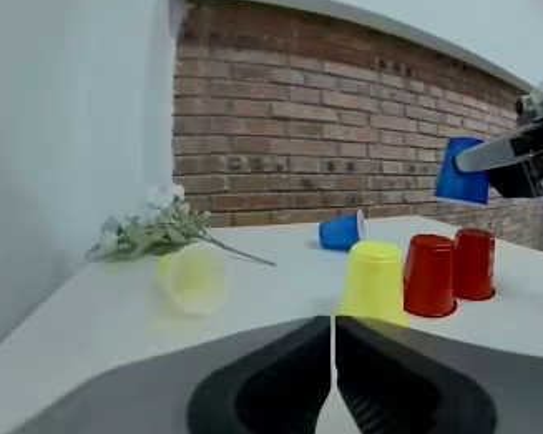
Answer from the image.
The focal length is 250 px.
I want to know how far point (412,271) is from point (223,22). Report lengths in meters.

~0.869 m

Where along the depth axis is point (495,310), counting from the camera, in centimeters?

~20.6 cm

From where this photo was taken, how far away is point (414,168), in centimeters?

~90.3 cm

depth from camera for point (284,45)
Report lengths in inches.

~28.6 in

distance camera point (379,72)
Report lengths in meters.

~0.797 m

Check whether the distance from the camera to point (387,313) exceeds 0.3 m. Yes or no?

no

